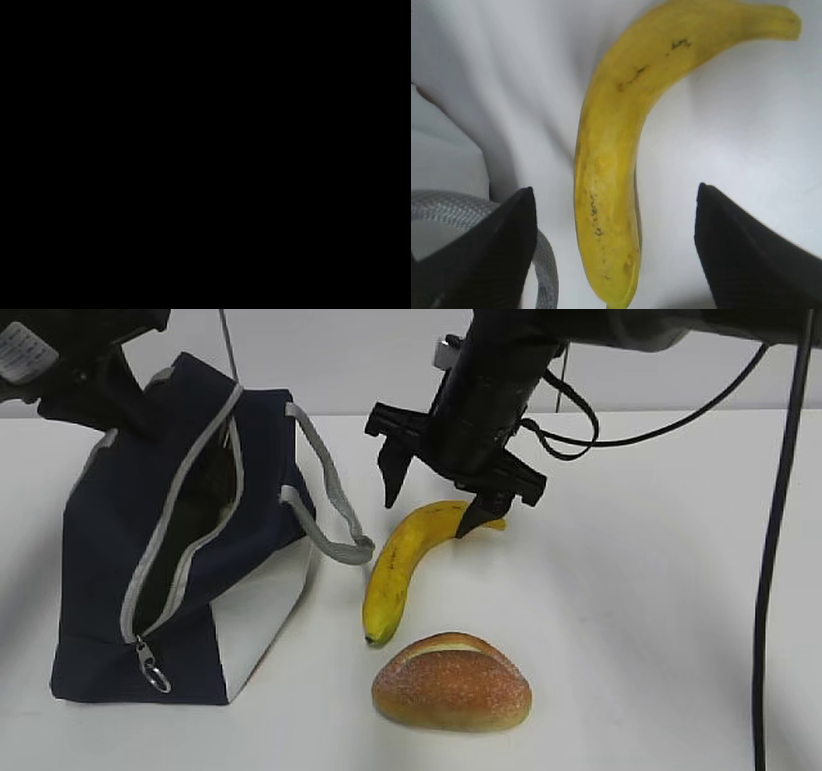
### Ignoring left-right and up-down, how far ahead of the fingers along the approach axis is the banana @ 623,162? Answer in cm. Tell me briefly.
I'd say 4.4 cm.

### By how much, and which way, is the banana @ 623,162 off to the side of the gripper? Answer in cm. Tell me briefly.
0.5 cm to the right or so.

